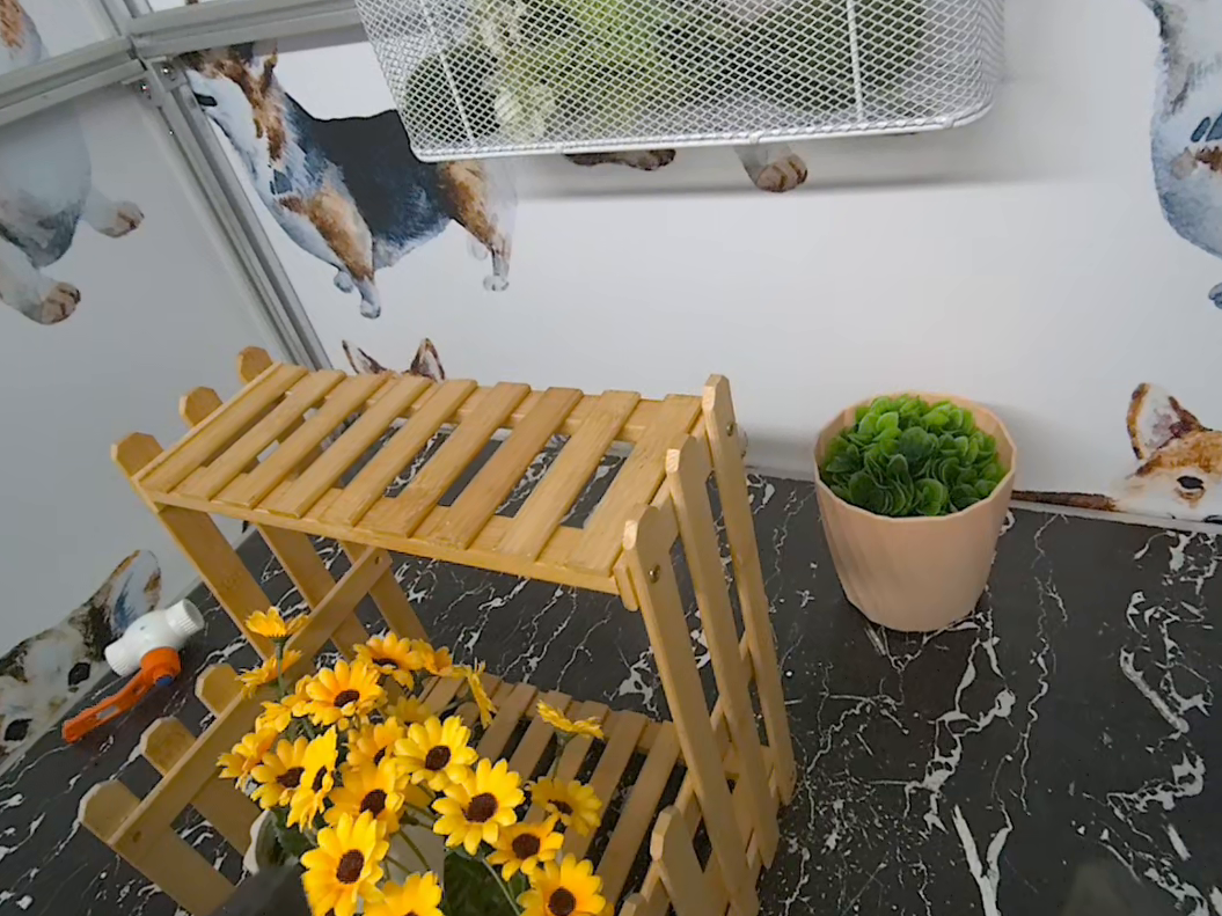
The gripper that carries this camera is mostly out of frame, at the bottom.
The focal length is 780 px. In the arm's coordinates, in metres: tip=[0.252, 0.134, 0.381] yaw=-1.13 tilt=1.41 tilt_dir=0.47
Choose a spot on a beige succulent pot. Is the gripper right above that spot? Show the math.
Beige succulent pot: pixel (912, 564)
Spot straight below the gripper: below the image
Error right in the image ≈ 0.090 m
Error up in the image ≈ 0.334 m
Image right, in the arm's axes = (cos(yaw), sin(yaw)) = (cos(-1.13), sin(-1.13)) = (0.427, -0.904)
Image up, in the arm's axes = (-sin(yaw), cos(yaw)) = (0.904, 0.427)
Move = error right × image right + error up × image up = 0.090 × (0.427, -0.904) + 0.334 × (0.904, 0.427) = (0.340, 0.061) m
Goal = tip + move = (0.252, 0.134) + (0.340, 0.061) = (0.592, 0.195) m
Length of the move = √(0.340² + 0.061²) = 0.345 m
Lined up (within 0.02 m)? 0.345 ≥ 0.02, so no
